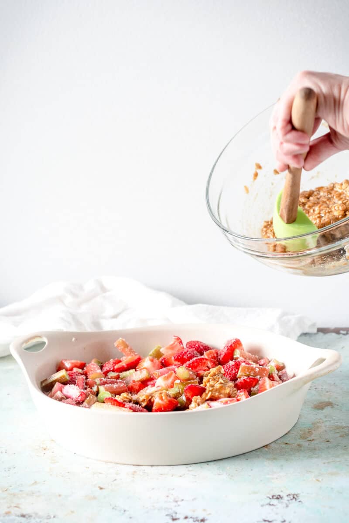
shallower of the baking dish handle located at [321, 367] and the spot at [237, 155] - the baking dish handle located at [321, 367]
range to the white ceramic baking dish located at [170, 426] - 86.4 cm
straight-line distance the baking dish handle located at [321, 367] to the spatula head located at [294, 228] - 15.0 cm
the green silicone spatula located at [291, 188] camera depth - 90.2 cm
sensor-to-spatula head located at [294, 228] distance - 93.1 cm
